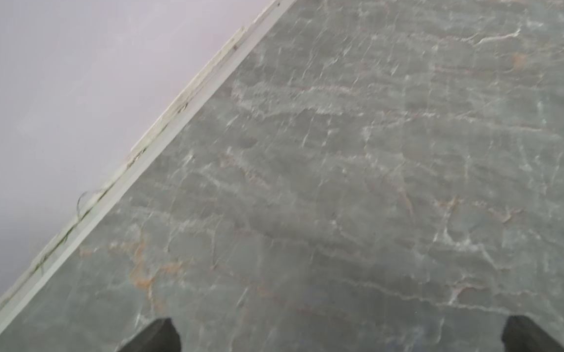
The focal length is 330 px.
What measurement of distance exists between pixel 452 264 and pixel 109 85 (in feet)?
0.925

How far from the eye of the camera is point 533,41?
0.243 meters

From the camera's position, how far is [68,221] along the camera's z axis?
0.294 metres

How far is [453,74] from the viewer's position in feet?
0.800

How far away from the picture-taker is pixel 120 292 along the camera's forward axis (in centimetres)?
21.6

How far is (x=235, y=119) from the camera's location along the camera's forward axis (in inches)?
10.57

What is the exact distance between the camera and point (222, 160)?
25.0 centimetres

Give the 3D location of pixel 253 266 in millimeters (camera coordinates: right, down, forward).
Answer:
(-15, 49, 204)

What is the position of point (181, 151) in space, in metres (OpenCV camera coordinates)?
(-0.073, -0.018, 0.263)

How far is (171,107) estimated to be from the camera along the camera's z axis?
0.330 m

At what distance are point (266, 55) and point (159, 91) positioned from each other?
103mm

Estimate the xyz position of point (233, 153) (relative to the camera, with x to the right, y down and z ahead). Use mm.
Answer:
(-34, -16, 251)

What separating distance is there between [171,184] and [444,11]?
0.276m

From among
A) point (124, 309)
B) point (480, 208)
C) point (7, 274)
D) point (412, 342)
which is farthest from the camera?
point (7, 274)

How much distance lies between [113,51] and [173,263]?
0.556 feet

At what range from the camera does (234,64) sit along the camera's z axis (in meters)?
0.303

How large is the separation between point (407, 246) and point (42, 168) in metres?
0.262

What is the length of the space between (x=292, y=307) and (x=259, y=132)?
0.122 metres

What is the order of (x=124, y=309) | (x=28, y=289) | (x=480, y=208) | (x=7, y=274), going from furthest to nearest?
(x=7, y=274) → (x=28, y=289) → (x=124, y=309) → (x=480, y=208)

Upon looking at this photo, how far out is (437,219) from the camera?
0.625 feet

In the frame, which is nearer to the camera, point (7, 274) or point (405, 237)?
point (405, 237)

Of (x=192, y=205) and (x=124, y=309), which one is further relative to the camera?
(x=192, y=205)

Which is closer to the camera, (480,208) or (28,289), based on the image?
(480,208)
